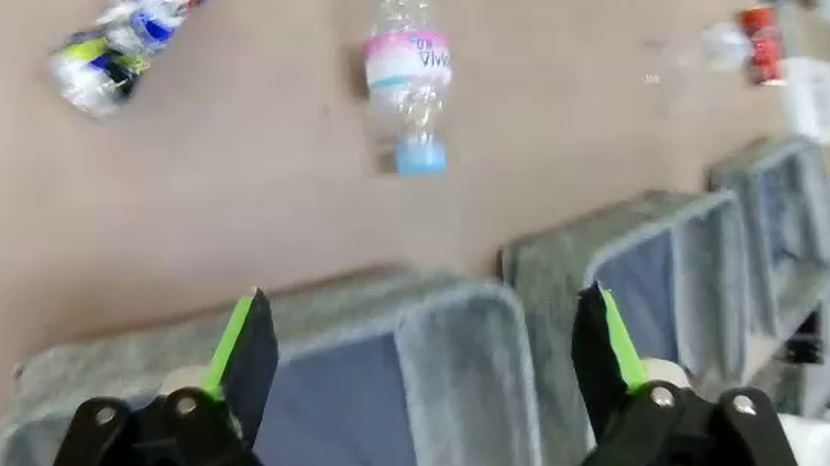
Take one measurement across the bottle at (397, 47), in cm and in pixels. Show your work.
True span ≈ 5.3 cm
Edges: (363, 52), (446, 42)
Span in the image = sqrt((446 - 363)^2 + (52 - 42)^2) = 84 px
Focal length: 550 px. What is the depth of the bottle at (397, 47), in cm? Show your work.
Distance = focal length * true span / span in the image = 550 * 5.3 / 84 = 34.7 cm
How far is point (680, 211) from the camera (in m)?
0.420
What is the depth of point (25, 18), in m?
0.260
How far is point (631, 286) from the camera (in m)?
0.488
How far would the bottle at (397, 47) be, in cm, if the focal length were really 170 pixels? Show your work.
Distance = focal length * true span / span in the image = 170 * 5.3 / 84 = 10.7 cm
